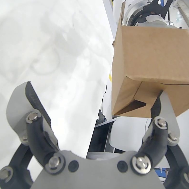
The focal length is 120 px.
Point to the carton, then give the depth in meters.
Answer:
(159, 62), 0.090 meters

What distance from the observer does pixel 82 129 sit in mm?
363

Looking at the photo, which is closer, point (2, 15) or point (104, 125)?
point (2, 15)

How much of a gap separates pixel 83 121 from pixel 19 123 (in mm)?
302

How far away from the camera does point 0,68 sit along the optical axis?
0.17 metres

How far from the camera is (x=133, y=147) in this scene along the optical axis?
0.49 m

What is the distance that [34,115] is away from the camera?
76 mm

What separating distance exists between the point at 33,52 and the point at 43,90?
0.08 m

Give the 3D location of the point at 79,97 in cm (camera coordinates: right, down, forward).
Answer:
(-4.6, 0.8, 35.4)

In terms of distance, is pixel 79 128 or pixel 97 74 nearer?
pixel 79 128

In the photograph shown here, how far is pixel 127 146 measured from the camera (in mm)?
513

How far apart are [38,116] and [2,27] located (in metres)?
0.18

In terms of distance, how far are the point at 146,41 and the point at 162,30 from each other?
3.1cm

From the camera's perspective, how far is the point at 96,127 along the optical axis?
858mm

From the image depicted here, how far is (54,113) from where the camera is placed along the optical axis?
26.6 centimetres

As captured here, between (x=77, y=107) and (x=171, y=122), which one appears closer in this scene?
(x=171, y=122)

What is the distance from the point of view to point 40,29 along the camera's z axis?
23.3 cm

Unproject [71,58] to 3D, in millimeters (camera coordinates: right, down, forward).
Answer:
(-66, -102, 321)
